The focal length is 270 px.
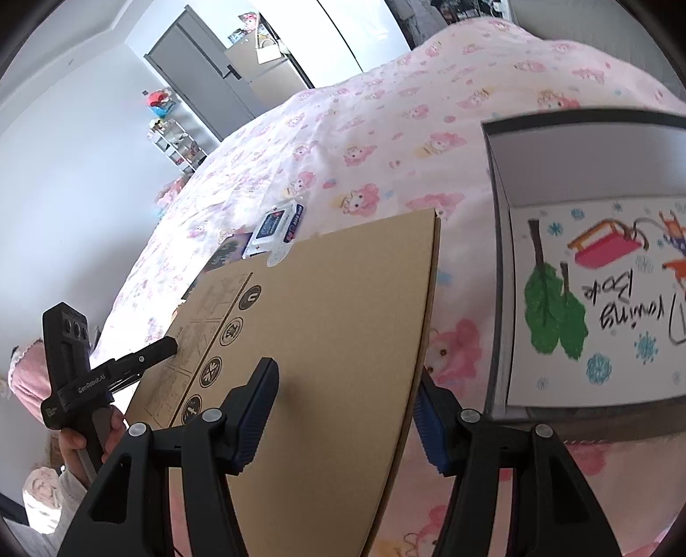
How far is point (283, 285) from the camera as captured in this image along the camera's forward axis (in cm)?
17.0

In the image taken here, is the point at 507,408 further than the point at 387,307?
Yes

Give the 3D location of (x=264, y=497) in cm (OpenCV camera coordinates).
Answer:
(-3.5, 9.6, 8.5)

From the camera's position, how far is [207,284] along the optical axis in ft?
0.830

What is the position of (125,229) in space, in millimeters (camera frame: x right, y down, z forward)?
(-2013, -487, 1866)

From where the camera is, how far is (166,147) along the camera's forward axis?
6.908 ft

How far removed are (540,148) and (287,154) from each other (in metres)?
0.695

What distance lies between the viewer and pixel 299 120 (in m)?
0.885

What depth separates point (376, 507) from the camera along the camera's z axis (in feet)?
0.219

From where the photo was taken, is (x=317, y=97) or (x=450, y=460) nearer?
(x=450, y=460)

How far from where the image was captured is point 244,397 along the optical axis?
0.270 ft

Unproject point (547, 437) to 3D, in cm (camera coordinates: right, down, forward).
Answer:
(6.3, 4.7, 5.3)

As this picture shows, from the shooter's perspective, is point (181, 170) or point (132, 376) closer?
point (132, 376)

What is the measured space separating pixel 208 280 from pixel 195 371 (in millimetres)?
118

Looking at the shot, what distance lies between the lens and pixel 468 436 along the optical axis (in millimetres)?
64

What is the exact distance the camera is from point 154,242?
103.5 centimetres

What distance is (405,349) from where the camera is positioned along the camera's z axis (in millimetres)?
100

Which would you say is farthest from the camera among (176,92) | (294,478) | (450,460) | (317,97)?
(176,92)

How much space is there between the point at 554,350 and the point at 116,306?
53.52 inches

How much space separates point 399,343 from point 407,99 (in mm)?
780

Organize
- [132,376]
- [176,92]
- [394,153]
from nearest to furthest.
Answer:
1. [132,376]
2. [394,153]
3. [176,92]

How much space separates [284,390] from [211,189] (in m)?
1.061

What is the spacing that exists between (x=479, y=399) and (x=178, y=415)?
238 mm
